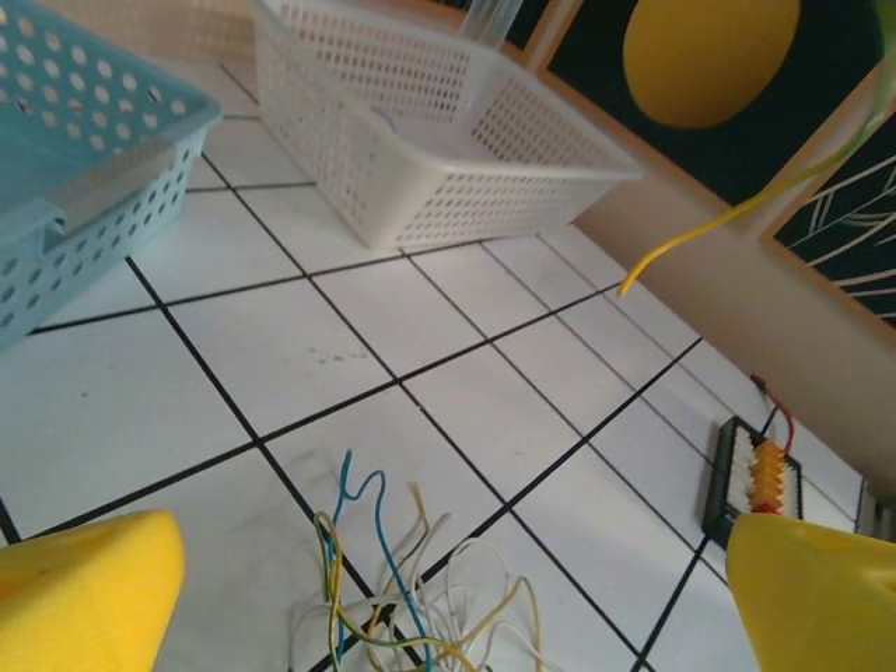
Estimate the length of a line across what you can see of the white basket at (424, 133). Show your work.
True span ≈ 33.0 cm
Edge pixels: (259, 92), (595, 200)
Span in pixels = √((595 - 259)² + (200 - 92)²) = 353 px
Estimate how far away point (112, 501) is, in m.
0.223
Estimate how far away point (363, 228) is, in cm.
42.2
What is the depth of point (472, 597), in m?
0.265
